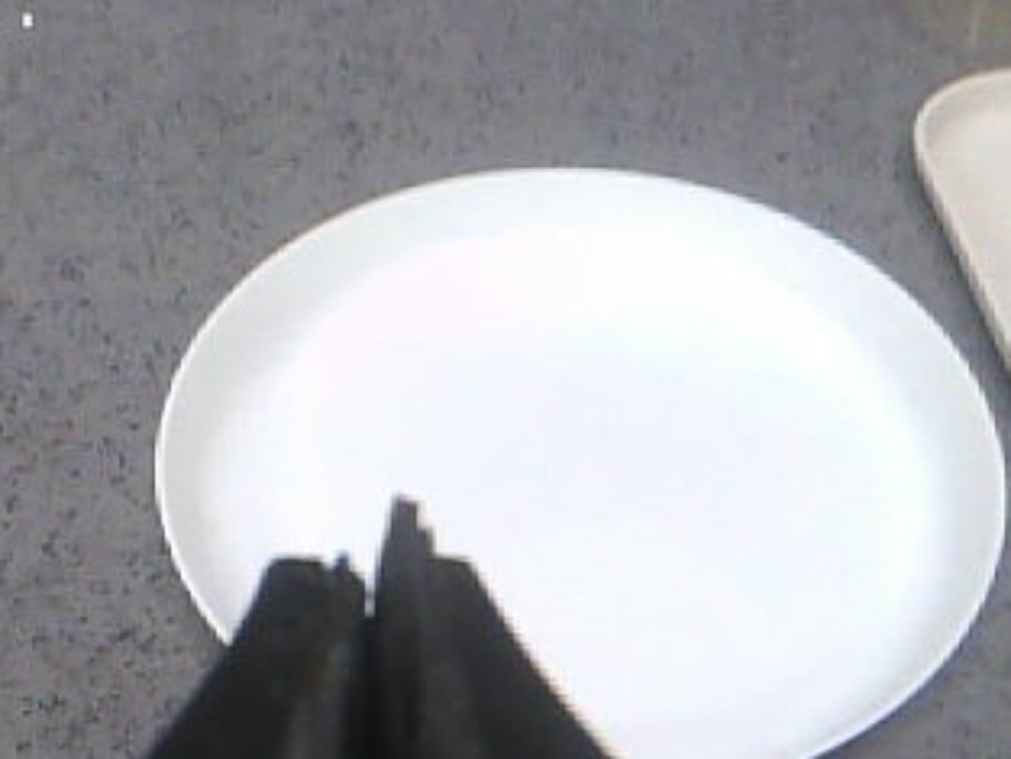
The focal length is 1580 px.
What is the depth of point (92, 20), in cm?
53.2
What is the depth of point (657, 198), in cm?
42.0
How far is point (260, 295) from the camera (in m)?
0.40
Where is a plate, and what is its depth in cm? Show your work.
Pixel: (692, 434)
Edges: (211, 315), (979, 602)
Size in pixels = √((979 - 211)² + (602 - 315)²) = 820 px
True size ≈ 18.5 cm
Depth = focal length × true size / size in pixels = 1580 × 18.5 / 820 = 35.6 cm
